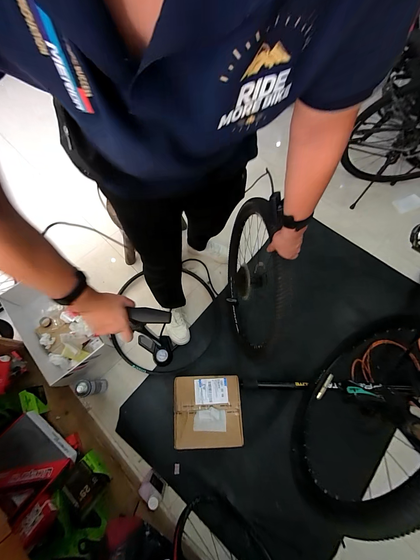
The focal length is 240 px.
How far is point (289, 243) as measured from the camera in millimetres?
594

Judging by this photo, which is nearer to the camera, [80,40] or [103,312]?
[80,40]

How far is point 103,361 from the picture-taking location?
1.107 meters

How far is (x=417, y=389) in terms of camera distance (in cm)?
111.7

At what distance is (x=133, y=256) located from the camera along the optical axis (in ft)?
4.230

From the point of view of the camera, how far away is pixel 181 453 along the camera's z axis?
1.043m

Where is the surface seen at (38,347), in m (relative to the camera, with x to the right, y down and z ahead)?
(-0.815, 0.324, 1.054)

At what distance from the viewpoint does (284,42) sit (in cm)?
18.9

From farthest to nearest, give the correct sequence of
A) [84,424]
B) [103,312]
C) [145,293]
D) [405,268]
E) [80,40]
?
[405,268] → [145,293] → [84,424] → [103,312] → [80,40]

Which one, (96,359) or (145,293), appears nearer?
(96,359)

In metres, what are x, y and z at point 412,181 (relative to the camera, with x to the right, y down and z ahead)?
(1.381, -0.674, 1.735)

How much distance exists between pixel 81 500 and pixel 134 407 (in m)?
0.377

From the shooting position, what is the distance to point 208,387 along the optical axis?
3.397 ft

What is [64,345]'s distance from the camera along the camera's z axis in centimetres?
110.2

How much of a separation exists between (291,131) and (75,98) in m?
0.304

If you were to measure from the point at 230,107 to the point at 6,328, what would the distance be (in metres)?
1.353

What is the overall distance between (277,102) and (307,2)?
0.228ft

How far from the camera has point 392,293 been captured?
4.741 ft

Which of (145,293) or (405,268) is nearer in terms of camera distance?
(145,293)

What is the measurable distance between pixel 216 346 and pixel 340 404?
0.608m

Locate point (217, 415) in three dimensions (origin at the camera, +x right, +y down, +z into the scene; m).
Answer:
(0.023, 0.581, 0.999)

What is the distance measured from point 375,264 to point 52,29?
182.6 cm

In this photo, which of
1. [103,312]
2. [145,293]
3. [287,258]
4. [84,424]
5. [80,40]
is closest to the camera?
[80,40]
